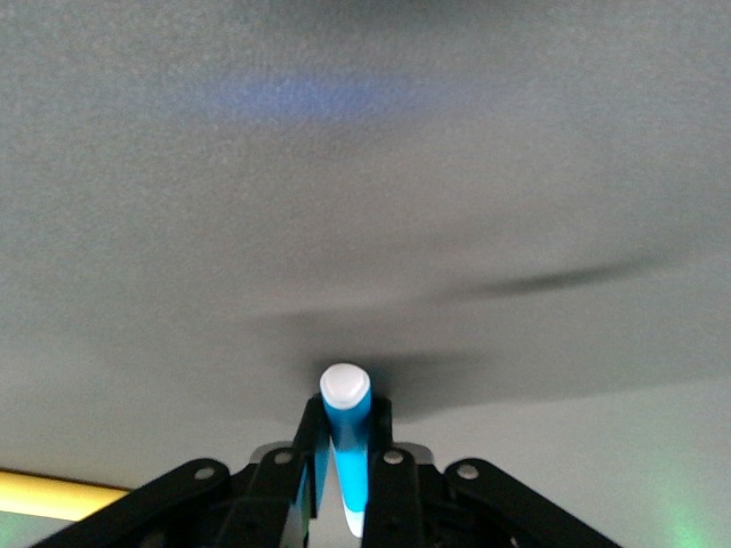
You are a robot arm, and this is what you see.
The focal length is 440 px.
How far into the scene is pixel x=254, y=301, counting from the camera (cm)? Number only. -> 12.0
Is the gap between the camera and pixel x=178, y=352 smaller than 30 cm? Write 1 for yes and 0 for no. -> 1
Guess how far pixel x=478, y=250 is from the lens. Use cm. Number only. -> 10.6
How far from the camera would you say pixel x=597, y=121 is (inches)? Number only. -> 3.3
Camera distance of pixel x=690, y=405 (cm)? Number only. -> 15.2
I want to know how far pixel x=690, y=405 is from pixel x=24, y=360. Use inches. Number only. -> 8.8
